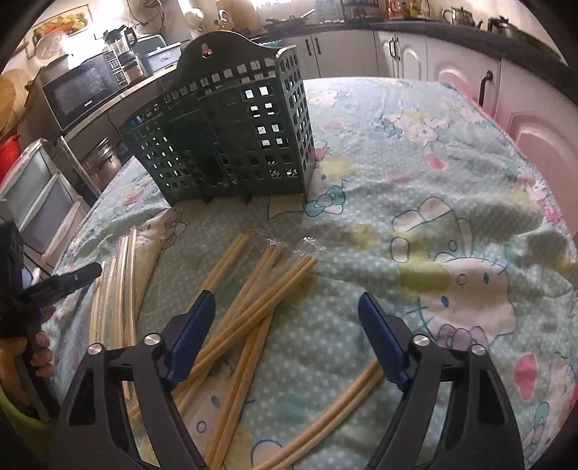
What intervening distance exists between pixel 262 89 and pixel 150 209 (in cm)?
21.0

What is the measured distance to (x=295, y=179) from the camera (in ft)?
0.60

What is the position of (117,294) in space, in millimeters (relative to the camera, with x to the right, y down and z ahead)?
(-169, 56, 169)

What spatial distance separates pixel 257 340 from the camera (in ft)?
0.41

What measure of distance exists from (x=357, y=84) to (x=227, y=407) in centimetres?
54.6

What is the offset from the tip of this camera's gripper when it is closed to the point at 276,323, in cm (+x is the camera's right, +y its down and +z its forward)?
(-0.7, 1.7, 0.2)

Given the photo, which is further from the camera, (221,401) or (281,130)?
(281,130)

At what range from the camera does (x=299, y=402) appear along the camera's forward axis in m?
0.10

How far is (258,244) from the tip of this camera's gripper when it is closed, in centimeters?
5.8

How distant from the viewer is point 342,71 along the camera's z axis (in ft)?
3.81

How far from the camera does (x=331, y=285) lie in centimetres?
13.7

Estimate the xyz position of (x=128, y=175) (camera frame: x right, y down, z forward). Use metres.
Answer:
(-0.337, -0.132, 0.369)

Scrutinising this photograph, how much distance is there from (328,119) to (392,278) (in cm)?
24.5

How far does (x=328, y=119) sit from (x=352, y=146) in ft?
0.29

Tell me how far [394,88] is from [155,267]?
1.654ft

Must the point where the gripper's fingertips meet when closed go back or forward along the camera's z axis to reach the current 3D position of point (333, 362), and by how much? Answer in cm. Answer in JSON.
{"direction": "back", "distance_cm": 2.1}

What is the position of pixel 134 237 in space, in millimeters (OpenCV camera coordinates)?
(-182, -1, 220)

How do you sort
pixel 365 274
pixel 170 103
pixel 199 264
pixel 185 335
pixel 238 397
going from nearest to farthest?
pixel 185 335, pixel 238 397, pixel 365 274, pixel 199 264, pixel 170 103

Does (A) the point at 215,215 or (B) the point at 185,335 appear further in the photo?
(A) the point at 215,215

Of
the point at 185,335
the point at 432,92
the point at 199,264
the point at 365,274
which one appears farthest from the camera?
the point at 432,92

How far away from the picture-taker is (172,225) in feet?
0.71

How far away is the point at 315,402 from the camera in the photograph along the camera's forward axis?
96 mm

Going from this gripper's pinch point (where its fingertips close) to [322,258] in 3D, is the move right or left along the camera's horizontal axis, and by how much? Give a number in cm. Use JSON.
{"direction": "right", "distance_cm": 2.3}

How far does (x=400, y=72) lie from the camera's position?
29.33 inches

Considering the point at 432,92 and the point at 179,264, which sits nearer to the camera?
the point at 179,264

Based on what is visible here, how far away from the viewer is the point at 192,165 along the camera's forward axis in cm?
19.2

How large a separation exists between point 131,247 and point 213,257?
0.12 metres
